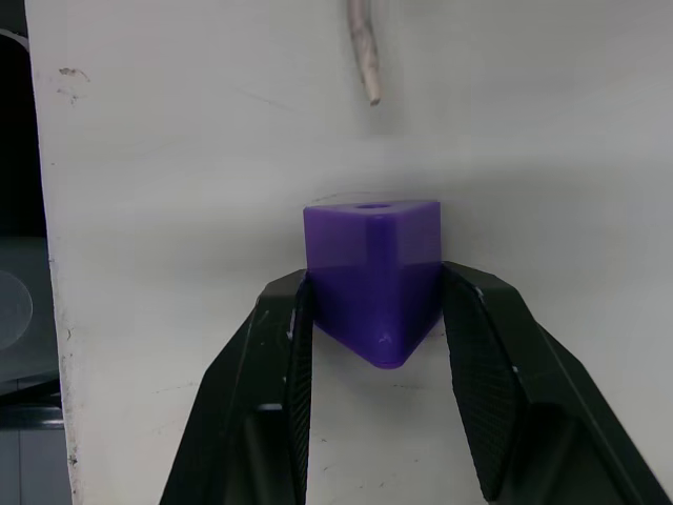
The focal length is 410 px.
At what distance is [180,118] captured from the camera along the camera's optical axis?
0.104 metres

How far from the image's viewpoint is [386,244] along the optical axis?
0.077 meters

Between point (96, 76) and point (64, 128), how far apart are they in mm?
16

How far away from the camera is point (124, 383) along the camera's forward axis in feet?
0.348

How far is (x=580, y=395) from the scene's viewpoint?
60 mm

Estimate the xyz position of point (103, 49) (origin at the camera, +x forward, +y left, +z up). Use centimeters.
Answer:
(10.4, 5.9, 5.1)

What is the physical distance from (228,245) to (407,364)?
5.3 cm

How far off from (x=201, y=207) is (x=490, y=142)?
0.073 m

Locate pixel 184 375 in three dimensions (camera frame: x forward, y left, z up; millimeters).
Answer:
(106, 39, -32)

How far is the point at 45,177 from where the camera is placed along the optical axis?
0.105 m

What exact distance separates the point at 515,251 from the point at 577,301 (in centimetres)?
1.9

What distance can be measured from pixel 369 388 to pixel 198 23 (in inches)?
3.94

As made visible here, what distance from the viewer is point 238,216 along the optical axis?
0.104 metres

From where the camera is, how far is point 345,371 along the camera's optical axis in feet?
0.331

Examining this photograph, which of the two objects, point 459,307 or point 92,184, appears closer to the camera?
point 459,307

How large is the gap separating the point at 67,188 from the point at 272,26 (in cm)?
6.6

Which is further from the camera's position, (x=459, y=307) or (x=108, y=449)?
(x=108, y=449)

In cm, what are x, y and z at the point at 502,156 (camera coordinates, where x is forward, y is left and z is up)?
(10.0, -4.0, 2.3)

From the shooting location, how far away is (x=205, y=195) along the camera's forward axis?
10.4 cm

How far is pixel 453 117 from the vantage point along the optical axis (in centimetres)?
10.0
